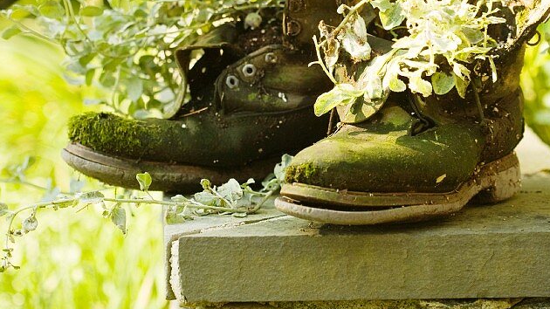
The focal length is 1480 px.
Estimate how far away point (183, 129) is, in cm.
144.8
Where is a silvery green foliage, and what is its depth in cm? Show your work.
Location: (415, 44)
Edges: (316, 100), (505, 0)
Span in pixels = √((505 − 316)² + (100 − 0)²) = 214 px
Actual span ≈ 19.0 cm
Depth = focal length × actual span ÷ span in pixels = 1480 × 19.0 ÷ 214 = 131.4 cm
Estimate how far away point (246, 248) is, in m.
1.325
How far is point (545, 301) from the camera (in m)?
1.361
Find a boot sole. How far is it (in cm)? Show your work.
Location: (409, 203)
Edges: (279, 209), (519, 184)
Span in pixels = √((519 − 279)² + (209 − 184)²) = 241 px
Actual span ≈ 21.2 cm
Depth = focal length × actual span ÷ span in pixels = 1480 × 21.2 ÷ 241 = 130.2 cm
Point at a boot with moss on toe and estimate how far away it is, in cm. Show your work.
Location: (226, 99)
Edges: (107, 183), (336, 15)
Span in pixels = √((336 − 107)² + (183 − 15)²) = 284 px
Actual span ≈ 28.0 cm
Depth = focal length × actual span ÷ span in pixels = 1480 × 28.0 ÷ 284 = 145.9 cm
